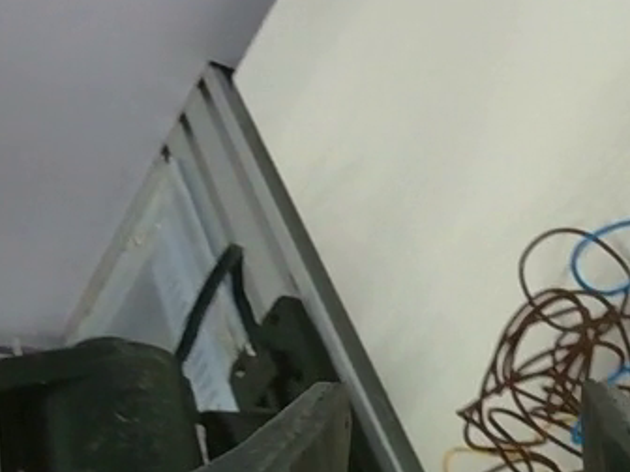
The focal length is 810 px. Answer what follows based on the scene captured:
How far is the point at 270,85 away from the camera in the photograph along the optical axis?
1.691ft

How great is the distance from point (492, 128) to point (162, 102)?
317 mm

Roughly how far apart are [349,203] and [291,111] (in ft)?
0.294

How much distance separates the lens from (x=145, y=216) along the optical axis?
0.626 meters

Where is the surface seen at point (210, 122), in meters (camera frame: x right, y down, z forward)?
(-0.065, -0.075, 0.572)

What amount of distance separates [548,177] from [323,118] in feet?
0.564

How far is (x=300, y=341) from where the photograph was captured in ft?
1.375

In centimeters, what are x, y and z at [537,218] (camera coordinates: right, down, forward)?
(9.0, -0.8, 32.0)

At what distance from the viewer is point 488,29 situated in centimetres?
36.6

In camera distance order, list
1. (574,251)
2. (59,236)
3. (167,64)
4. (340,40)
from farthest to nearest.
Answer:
(59,236) > (167,64) > (340,40) > (574,251)

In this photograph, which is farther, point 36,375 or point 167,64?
point 167,64

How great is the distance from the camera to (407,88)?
406 millimetres

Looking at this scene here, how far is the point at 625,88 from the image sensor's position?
0.972ft

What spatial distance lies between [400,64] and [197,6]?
0.669 feet

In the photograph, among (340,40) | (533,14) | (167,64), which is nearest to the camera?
(533,14)

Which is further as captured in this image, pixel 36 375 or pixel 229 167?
pixel 229 167

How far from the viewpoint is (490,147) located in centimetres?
35.0

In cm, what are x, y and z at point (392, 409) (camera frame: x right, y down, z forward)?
(3.7, 8.1, 37.2)

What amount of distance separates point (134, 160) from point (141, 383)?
0.340 meters

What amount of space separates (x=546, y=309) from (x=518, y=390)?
0.111 ft

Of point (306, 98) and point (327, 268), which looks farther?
point (306, 98)

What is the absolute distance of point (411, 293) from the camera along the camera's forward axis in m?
0.373

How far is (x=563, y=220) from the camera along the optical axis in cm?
30.8
